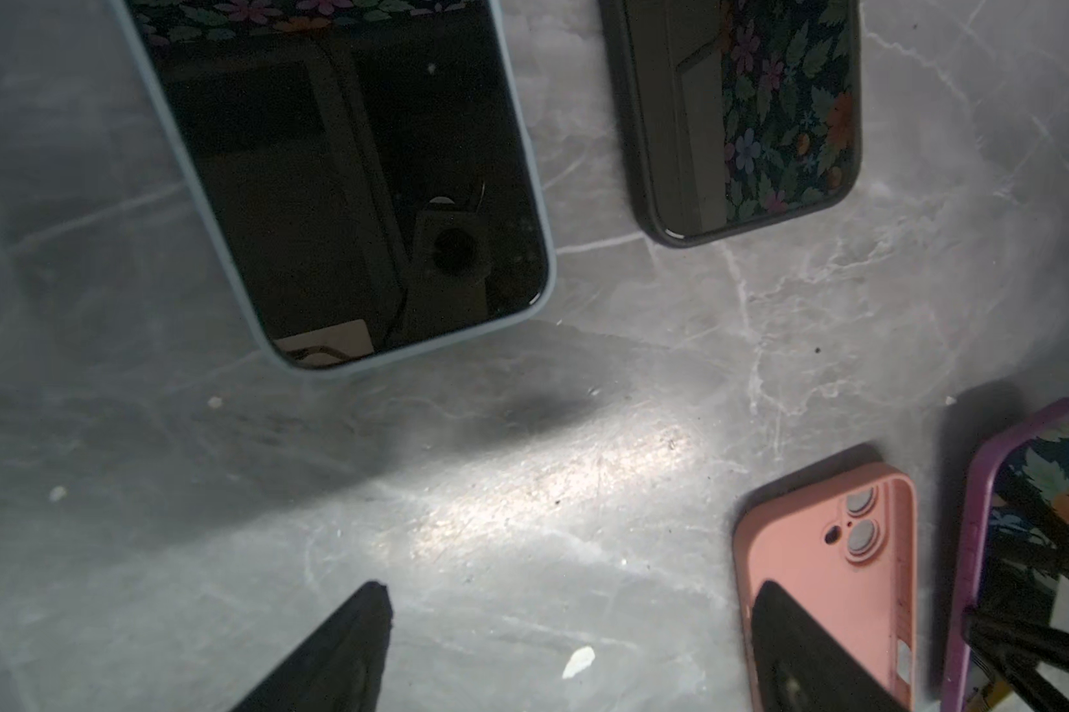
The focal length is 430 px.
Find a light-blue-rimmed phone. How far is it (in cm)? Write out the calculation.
Location: (329, 81)
Edges: (187, 177), (517, 102)
Apparent size = √((517 - 187)² + (177 - 102)²) = 338 px
Real size ≈ 7.2 cm
Depth = focal length · real size / apparent size = 430 · 7.2 / 338 = 9.2 cm
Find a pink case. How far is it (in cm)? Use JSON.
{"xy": [856, 591], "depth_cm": 18.4}
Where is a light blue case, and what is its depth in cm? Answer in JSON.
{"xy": [506, 321], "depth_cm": 11.6}
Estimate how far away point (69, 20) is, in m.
0.09
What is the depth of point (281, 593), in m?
0.12
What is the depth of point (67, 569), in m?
0.11
